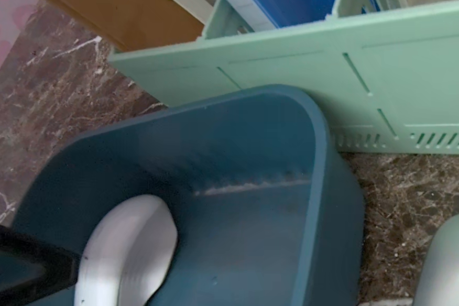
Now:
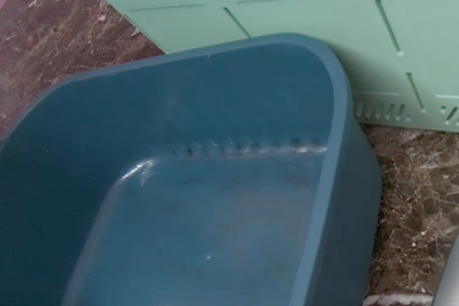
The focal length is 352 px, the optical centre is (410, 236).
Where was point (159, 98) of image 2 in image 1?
[162, 145]
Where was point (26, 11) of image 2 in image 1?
[25, 69]
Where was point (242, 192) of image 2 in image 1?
[241, 222]
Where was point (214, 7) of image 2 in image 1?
[208, 67]
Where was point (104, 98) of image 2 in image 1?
[112, 150]
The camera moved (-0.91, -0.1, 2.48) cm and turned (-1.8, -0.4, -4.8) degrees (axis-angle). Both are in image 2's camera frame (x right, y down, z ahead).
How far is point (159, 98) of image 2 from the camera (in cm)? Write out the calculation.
Match in image 1: (162, 145)
Lens distortion: small, but non-square pixels can throw off triangulation
Depth by eye ≈ 20.7 cm
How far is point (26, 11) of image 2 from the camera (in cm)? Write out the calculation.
Match in image 1: (25, 69)
Lens distortion: small, but non-square pixels can throw off triangulation
Depth by eye ≈ 47.7 cm
